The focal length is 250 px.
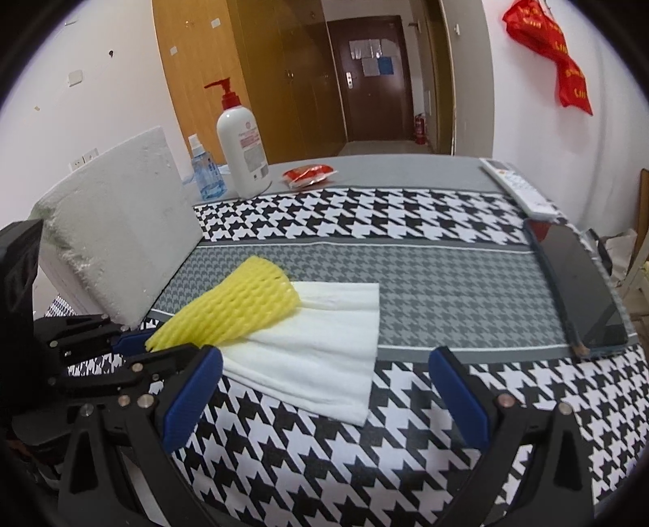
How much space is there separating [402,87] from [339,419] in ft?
12.61

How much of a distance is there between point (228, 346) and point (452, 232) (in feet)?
0.72

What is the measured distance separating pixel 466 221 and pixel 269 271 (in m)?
0.20

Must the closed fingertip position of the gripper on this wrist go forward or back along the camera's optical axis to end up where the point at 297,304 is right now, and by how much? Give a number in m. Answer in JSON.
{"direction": "forward", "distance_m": 0.039}

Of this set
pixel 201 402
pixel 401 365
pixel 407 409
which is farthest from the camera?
pixel 401 365

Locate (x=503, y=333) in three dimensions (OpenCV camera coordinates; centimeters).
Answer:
(11.9, 3.9, 13.2)

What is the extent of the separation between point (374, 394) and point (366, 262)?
0.373 ft

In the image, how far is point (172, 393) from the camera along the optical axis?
6.9 centimetres

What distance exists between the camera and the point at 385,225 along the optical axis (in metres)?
0.24

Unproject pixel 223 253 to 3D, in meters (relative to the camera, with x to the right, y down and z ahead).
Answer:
(-0.112, -0.024, 0.258)

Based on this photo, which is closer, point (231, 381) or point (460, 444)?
point (460, 444)

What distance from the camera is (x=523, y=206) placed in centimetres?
22.0

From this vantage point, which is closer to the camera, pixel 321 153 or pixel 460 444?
pixel 460 444

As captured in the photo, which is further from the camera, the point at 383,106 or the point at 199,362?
the point at 383,106

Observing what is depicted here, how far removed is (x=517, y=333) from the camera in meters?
0.13

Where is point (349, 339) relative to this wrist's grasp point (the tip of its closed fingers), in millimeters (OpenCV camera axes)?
(13, 1, 13)

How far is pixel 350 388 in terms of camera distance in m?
0.12

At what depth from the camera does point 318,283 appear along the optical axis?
7.54 inches

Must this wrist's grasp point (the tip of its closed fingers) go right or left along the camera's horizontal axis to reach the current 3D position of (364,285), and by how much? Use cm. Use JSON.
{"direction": "right", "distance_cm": 2.6}

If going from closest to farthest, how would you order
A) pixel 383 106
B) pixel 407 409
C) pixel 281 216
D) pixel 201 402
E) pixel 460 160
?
1. pixel 201 402
2. pixel 407 409
3. pixel 281 216
4. pixel 460 160
5. pixel 383 106

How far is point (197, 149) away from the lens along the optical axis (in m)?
0.35

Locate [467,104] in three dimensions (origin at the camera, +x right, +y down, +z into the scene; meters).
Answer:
(0.891, -1.067, 1.081)

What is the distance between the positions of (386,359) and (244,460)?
103 millimetres

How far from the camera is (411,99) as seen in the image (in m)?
2.70

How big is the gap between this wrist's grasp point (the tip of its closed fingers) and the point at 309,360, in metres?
0.02

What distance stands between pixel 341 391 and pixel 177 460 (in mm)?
116

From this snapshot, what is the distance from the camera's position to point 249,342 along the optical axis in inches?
6.24
